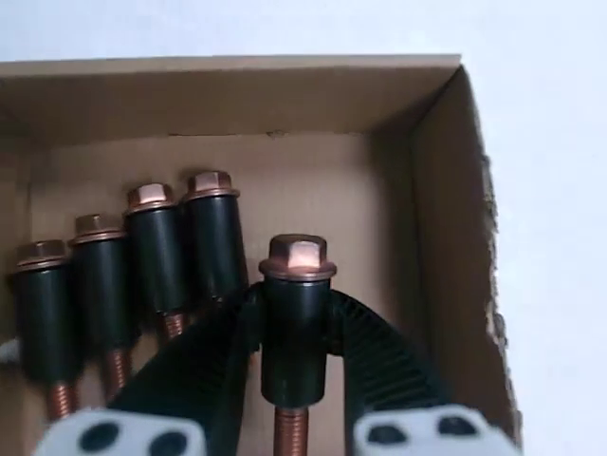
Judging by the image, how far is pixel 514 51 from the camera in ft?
0.612

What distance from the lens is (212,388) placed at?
8.8 cm

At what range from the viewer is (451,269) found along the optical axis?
0.146m

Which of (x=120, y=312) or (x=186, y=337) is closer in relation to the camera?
(x=186, y=337)

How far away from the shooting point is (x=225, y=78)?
0.412 feet

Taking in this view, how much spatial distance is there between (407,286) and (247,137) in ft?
0.280

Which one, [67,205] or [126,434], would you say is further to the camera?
[67,205]

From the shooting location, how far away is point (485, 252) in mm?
127

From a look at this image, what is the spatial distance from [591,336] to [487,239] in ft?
0.279

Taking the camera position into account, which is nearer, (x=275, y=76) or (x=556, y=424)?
(x=275, y=76)

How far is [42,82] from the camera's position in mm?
120

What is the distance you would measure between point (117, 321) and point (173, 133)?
70mm

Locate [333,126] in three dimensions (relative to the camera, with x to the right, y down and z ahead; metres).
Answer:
(0.007, -0.040, 0.166)

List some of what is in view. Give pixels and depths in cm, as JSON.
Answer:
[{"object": "box", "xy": [236, 94], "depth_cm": 13.6}]

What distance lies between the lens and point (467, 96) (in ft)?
0.435

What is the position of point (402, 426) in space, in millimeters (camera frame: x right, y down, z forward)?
(16, 35, 76)

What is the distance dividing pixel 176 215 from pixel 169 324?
0.126 feet

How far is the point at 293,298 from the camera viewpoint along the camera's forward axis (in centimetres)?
12.1
